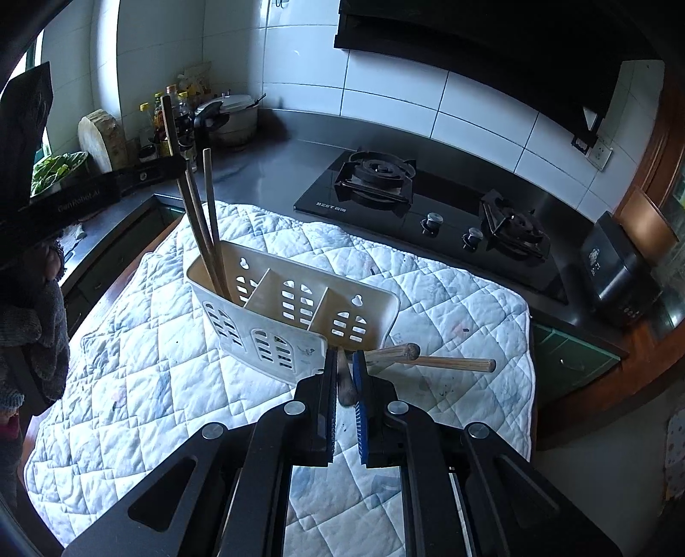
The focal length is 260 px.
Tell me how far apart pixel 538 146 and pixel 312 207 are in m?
0.794

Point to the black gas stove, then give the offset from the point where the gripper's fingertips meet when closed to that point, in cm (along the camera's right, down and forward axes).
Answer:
[428, 206], offset (23.3, -26.6, 52.7)

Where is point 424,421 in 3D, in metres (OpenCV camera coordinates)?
(0.024, 0.038, 0.068)

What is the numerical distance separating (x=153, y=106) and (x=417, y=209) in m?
0.927

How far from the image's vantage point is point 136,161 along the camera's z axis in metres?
0.586

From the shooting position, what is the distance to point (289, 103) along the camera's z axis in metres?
0.786

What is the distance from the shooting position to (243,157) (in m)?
0.734

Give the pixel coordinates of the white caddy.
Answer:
(300, 309)

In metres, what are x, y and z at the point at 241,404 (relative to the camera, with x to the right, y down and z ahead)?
(-0.120, 0.134, 0.279)

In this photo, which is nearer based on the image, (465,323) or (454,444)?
(454,444)

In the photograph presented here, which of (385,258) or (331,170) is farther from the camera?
(331,170)

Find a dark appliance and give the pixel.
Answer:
(617,274)

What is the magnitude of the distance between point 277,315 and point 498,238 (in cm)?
61.4

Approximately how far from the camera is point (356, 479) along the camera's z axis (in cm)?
24.0

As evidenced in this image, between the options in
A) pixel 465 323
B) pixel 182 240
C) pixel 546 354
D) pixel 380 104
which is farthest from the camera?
pixel 380 104

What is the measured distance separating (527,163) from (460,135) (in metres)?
0.263

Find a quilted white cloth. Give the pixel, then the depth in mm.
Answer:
[450,300], 420 mm

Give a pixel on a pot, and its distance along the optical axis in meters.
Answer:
(231, 116), 0.674 meters

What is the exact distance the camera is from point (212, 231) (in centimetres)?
23.1

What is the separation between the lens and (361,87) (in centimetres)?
68.5

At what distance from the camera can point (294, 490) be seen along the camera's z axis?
22.4cm

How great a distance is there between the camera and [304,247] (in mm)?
456
